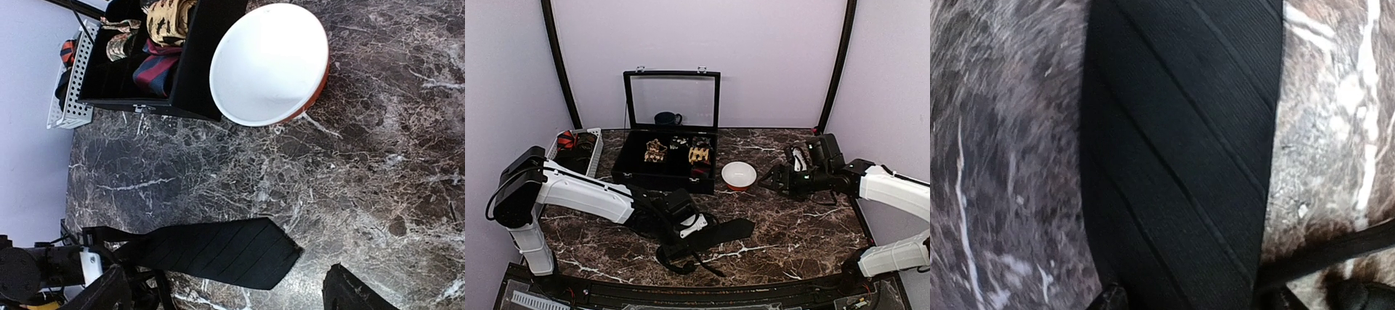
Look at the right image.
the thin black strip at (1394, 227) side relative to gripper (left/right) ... right
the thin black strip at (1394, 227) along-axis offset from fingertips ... 0.5 cm
